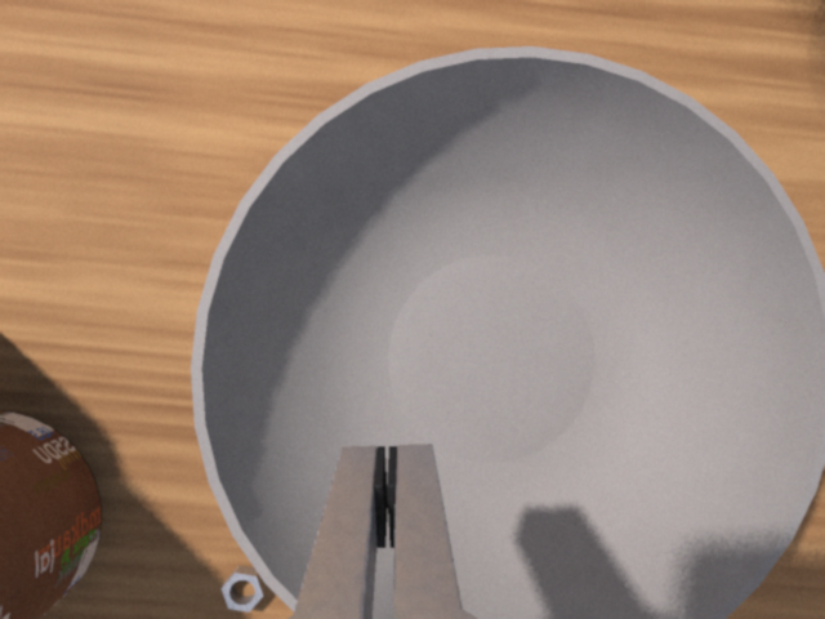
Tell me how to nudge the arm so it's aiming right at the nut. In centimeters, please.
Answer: left 5.7 / down 9.5
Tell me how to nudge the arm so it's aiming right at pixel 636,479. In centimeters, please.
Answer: right 8.4 / down 5.1
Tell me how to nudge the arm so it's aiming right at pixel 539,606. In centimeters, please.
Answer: right 4.6 / down 8.2
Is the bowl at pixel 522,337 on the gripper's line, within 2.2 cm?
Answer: Nope.
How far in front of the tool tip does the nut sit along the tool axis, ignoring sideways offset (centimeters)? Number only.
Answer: 7.9
